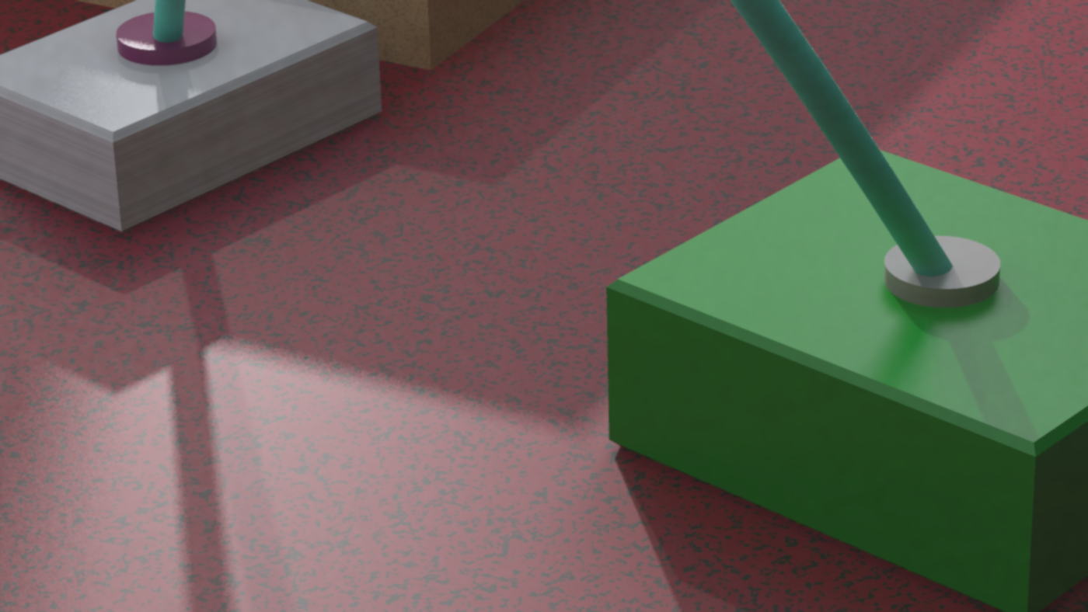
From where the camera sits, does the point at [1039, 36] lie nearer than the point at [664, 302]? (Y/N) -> N
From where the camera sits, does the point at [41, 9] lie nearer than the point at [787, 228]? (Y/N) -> N
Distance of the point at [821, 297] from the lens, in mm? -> 769 mm
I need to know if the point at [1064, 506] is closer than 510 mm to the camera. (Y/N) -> N
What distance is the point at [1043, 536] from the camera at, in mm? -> 719 mm
